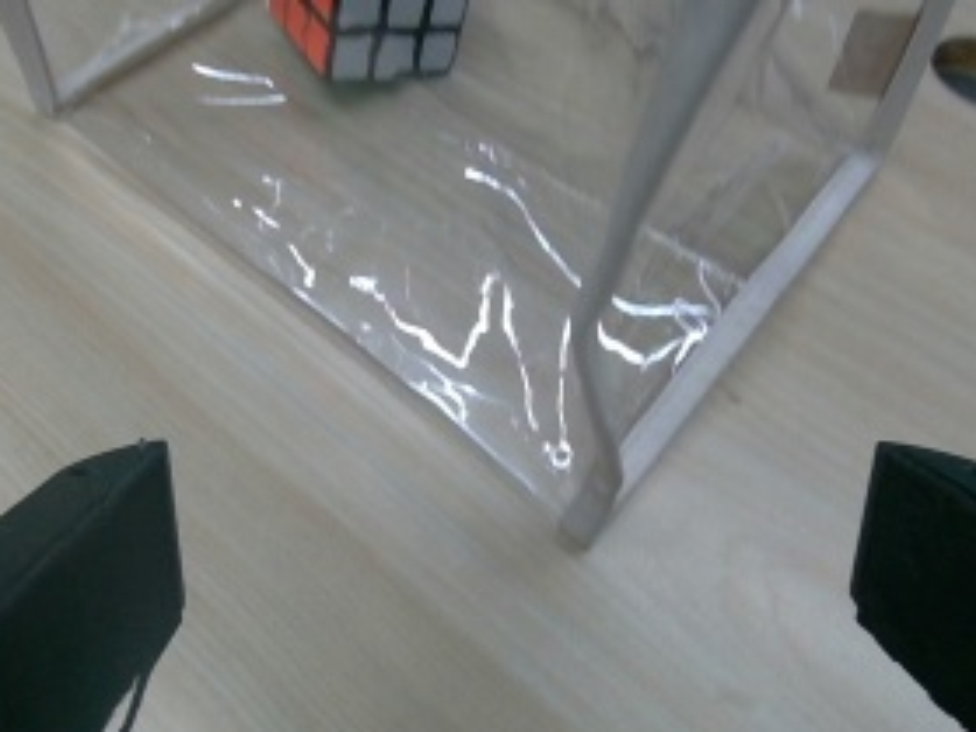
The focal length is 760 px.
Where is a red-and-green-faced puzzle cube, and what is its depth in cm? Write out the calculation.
Position in the image: (365, 40)
Endpoints: (292, 40), (456, 40)
Span in the image = 456 − 292 = 164 px
Physical span ≈ 6.1 cm
Depth = focal length × physical span ÷ span in the image = 760 × 6.1 ÷ 164 = 28.3 cm
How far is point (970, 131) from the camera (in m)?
0.303
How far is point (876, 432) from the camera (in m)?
0.233
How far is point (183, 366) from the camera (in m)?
0.229
